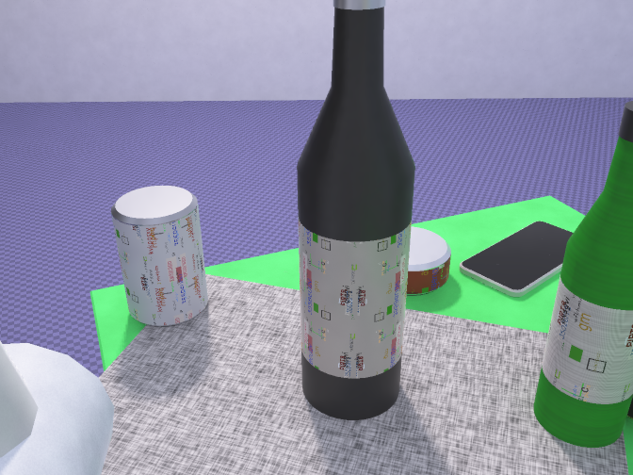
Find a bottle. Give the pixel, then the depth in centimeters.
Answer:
[610, 286], 39.1 centimeters

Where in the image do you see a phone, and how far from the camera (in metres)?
[520, 259], 0.659 metres

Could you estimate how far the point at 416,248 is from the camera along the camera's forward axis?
0.627 meters

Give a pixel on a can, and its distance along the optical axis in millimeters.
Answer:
[161, 254], 533 millimeters

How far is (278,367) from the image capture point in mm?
525

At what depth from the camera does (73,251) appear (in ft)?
7.445

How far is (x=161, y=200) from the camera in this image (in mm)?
550

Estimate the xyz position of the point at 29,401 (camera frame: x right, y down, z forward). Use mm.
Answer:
(-133, 76, 293)

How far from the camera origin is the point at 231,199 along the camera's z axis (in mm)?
2638

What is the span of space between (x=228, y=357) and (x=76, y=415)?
0.226 m

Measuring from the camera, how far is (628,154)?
37.1cm

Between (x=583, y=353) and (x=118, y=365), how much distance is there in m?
0.354

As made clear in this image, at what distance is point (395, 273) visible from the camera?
1.389 ft

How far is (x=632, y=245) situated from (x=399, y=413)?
200mm

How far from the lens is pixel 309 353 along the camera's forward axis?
46.4cm

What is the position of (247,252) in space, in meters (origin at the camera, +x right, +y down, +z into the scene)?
(-0.245, 0.051, 2.255)

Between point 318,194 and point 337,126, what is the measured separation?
0.043 metres
